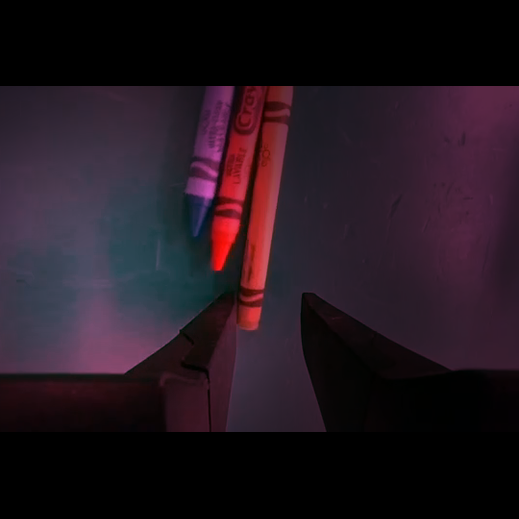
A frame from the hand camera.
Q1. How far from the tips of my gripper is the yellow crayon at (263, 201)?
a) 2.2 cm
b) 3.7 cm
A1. b

